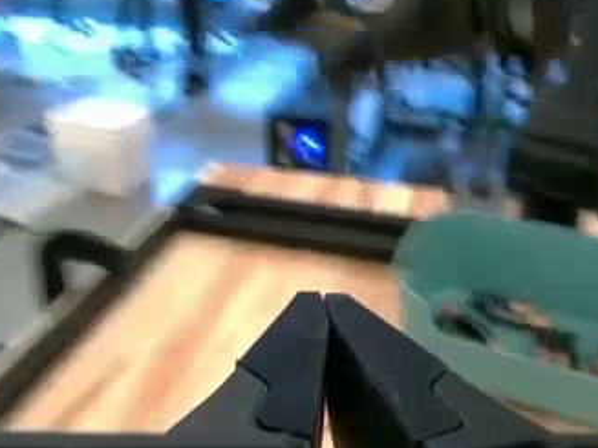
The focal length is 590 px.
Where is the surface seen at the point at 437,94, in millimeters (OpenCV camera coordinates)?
(739, -697, 3203)

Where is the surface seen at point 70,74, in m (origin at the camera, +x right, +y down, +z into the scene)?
(-1.656, -1.082, 4.181)

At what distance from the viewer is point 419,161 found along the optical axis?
2735 millimetres

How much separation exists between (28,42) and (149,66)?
1166 mm

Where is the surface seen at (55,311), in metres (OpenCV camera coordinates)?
(-0.201, 0.073, 0.479)

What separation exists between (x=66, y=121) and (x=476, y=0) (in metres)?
2.518

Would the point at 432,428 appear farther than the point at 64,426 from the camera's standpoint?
No

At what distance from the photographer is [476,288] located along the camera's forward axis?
1.718ft

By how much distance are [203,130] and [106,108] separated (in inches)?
29.06

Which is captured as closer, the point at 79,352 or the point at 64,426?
the point at 64,426

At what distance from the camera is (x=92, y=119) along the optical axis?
253.9 cm

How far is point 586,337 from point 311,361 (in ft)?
1.545

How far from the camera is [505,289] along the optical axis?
51.5 centimetres

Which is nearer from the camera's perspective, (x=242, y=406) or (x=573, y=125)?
(x=242, y=406)

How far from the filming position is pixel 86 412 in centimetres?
40.1

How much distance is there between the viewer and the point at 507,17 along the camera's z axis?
0.839 ft

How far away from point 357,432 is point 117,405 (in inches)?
14.58

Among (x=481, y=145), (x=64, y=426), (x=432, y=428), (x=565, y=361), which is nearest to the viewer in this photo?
(x=432, y=428)

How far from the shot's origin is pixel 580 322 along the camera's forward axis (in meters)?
0.497

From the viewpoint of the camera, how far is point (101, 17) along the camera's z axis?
4.517 metres

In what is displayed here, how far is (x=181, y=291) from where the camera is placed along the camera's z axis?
0.533 metres

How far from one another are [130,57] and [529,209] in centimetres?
446.1

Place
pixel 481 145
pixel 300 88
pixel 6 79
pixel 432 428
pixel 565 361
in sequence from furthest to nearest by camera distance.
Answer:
pixel 6 79 > pixel 481 145 > pixel 300 88 > pixel 565 361 > pixel 432 428
